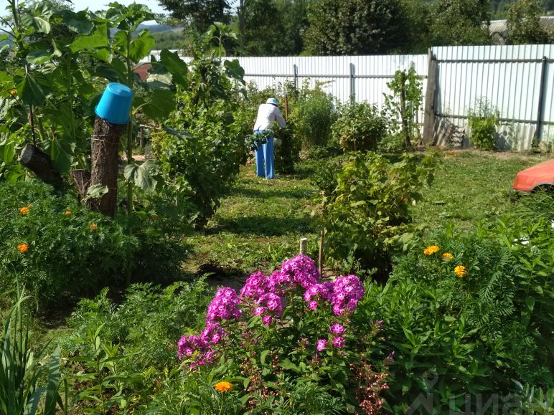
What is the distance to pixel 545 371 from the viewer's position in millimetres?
3058

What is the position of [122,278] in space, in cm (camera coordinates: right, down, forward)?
(-130, 60, 504)

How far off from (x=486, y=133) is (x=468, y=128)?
0.72m

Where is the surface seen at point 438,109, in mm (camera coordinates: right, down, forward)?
(3638, -2224, 13754)

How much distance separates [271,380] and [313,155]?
10008 mm

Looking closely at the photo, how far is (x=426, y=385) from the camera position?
277cm

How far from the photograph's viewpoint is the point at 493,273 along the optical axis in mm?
3233

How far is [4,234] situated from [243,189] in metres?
5.28

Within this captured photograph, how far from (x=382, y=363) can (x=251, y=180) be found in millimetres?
7787

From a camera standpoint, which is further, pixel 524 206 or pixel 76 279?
pixel 524 206

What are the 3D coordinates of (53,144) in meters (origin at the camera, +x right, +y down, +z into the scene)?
(-1.98, -0.56, 5.27)

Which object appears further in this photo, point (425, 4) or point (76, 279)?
point (425, 4)

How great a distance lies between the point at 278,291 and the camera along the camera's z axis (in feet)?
9.49

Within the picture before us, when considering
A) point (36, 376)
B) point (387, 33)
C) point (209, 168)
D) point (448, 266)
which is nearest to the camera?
point (36, 376)

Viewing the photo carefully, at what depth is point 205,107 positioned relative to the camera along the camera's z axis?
8565 millimetres

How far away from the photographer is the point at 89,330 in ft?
10.6

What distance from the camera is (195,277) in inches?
214

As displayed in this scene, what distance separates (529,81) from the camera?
12130mm

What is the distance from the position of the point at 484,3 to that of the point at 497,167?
26.7m

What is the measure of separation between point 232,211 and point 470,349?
5.50 m

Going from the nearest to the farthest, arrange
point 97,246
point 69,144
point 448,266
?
1. point 448,266
2. point 97,246
3. point 69,144

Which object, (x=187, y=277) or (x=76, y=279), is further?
(x=187, y=277)

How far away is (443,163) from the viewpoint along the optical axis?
10985 millimetres
